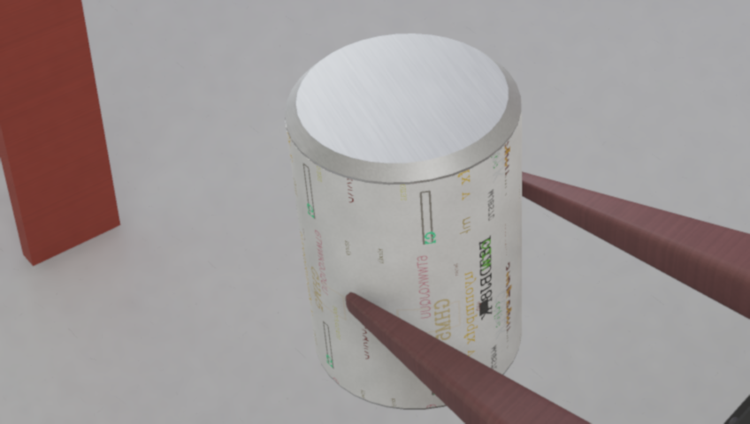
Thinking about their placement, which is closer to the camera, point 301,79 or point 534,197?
point 301,79

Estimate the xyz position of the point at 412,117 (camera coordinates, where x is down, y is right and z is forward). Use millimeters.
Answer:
(-29, 11, 461)

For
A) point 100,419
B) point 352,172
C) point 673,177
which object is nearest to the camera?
point 352,172

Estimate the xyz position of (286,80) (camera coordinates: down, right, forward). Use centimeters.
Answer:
(-23.6, -15.8, 271.8)

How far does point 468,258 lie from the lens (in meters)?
0.472

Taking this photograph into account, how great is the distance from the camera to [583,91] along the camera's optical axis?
2.677 metres

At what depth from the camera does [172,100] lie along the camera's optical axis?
105.54 inches

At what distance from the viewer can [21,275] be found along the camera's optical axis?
2.345 meters

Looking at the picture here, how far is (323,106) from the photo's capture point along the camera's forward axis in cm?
46.8

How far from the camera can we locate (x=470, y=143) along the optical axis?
449 millimetres

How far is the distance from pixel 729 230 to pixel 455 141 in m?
0.098

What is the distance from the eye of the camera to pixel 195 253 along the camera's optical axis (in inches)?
93.51

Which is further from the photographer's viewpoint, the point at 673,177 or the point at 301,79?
the point at 673,177

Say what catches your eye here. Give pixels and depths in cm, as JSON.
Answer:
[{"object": "can", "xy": [409, 205], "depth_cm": 45.0}]

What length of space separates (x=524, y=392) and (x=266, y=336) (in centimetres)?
181.3

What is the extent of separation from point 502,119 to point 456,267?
49mm

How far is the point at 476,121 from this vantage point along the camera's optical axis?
0.457m
